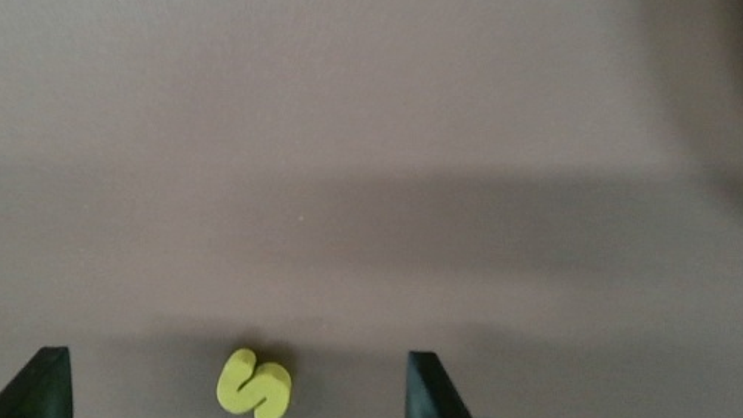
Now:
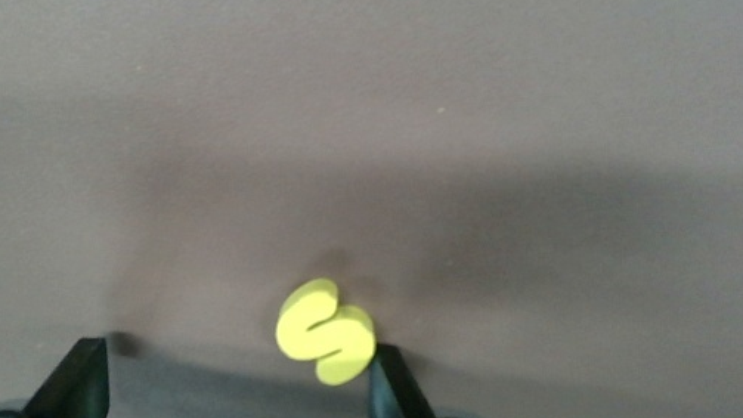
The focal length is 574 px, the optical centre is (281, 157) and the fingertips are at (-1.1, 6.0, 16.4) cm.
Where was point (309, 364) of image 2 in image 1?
[247, 414]
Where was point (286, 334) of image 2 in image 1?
[223, 395]
